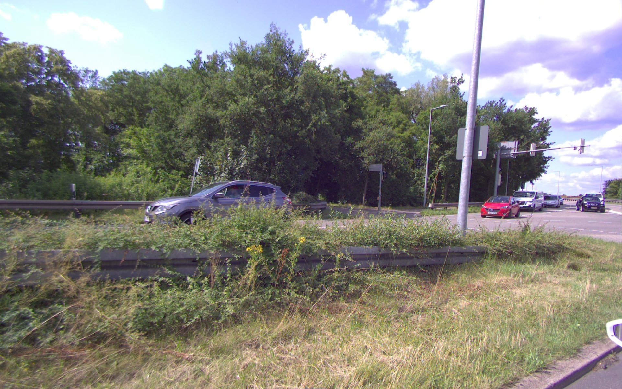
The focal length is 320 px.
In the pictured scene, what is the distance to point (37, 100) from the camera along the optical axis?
25309mm

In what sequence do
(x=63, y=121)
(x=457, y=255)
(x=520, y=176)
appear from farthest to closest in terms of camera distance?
(x=520, y=176), (x=63, y=121), (x=457, y=255)

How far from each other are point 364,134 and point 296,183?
8.71m

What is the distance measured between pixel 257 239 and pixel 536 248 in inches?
237

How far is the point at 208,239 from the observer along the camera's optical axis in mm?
3360

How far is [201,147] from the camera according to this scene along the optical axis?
65.1ft

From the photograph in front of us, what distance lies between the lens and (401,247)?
4764 mm

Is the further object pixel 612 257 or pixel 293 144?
pixel 293 144

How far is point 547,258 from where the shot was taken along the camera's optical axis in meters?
6.59

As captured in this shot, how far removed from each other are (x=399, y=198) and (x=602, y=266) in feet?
73.8

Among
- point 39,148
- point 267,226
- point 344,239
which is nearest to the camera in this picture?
point 267,226

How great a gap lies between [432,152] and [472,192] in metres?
20.5

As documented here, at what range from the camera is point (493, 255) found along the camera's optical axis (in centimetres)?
606

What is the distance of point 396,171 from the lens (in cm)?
2784

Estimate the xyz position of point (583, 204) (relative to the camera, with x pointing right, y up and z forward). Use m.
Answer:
(27.04, -0.76, 31.87)

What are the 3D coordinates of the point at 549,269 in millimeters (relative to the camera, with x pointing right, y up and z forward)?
(4231, -1256, 5712)

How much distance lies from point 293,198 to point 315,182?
2562cm

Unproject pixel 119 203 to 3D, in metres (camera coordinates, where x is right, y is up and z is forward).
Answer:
(-7.67, -0.25, 12.61)

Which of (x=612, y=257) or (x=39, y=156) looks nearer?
(x=612, y=257)

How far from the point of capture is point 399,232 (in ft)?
15.6

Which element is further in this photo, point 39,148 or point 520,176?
point 520,176

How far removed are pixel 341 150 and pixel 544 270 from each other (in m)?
29.2

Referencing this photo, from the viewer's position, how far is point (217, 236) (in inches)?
138
